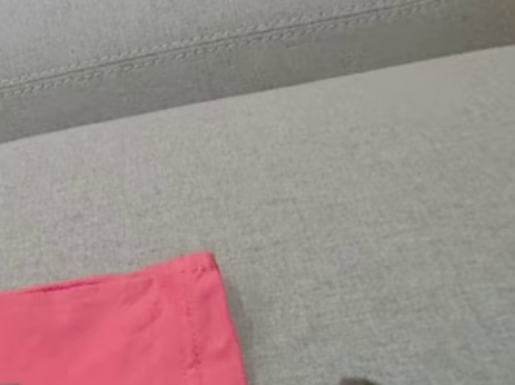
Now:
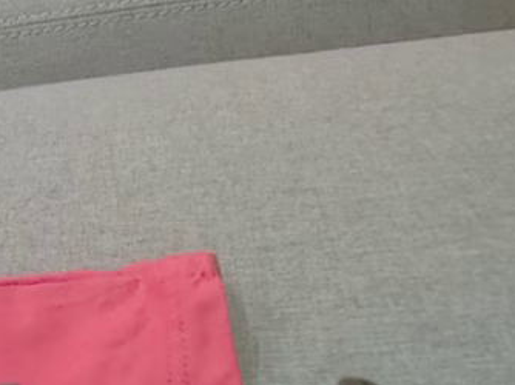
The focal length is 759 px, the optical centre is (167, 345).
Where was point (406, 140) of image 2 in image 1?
[369, 153]
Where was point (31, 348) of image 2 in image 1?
[69, 338]
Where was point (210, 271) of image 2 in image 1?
[210, 267]
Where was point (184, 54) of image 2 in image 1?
[179, 95]
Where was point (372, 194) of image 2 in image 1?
[341, 199]
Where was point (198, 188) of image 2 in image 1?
[196, 205]
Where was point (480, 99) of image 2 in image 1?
[431, 114]
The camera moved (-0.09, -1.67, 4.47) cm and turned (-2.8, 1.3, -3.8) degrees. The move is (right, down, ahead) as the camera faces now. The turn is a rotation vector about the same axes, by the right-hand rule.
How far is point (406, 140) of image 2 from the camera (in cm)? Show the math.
Same point in image 1: (369, 153)
Lens distortion: small
With the camera's turn undone = (369, 153) rotated by (2.8, -1.3, 3.8) degrees = (367, 128)
Parallax in x = 367 - 406 = -39 px
Pixels from centre = 367 - 167 = 200 px
Depth = (focal length · move right - pixels from centre · move ahead) / parallax = (759 · (-0.09) - 200 · 4.47) / (-39) = (-68.31 - 894) / (-39) = -962.31 / (-39) = 24.7 cm
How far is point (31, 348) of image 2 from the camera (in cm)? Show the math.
Same point in image 1: (69, 338)
Lens distortion: small
With the camera's turn undone = (69, 338) rotated by (2.8, -1.3, 3.8) degrees = (53, 294)
Parallax in y = 294 - 348 = -54 px
Pixels from centre = 294 - 345 = -51 px
Depth = (focal length · move down - pixels from centre · move ahead) / parallax = (759 · (-1.67) - (-51) · 4.47) / (-54) = (-1267.53 - (-227.97)) / (-54) = -1039.56 / (-54) = 19.3 cm
